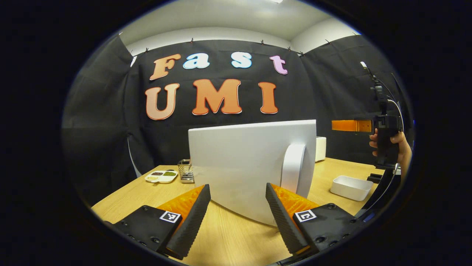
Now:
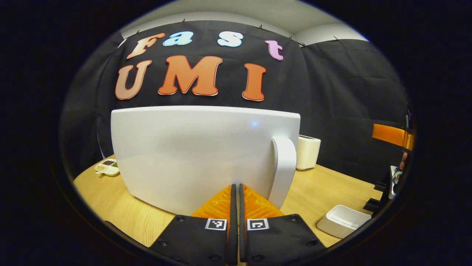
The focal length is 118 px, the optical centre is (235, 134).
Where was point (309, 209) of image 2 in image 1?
[323, 182]
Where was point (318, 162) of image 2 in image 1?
[327, 156]
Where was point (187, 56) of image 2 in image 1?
[211, 80]
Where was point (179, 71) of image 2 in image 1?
[207, 94]
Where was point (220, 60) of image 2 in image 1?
[239, 82]
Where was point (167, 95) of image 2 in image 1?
[201, 115]
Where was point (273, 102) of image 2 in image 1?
[286, 113]
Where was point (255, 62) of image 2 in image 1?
[266, 80]
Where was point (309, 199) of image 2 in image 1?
[322, 177]
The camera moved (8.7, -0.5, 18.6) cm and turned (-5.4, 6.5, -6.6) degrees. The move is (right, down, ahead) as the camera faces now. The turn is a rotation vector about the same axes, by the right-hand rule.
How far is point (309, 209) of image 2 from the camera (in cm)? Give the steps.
Same point in image 1: (323, 182)
Lens distortion: too large to triangulate
Estimated depth: about 20.4 cm
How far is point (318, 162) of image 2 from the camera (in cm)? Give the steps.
Same point in image 1: (327, 156)
Lens distortion: too large to triangulate
Estimated depth: about 61.2 cm
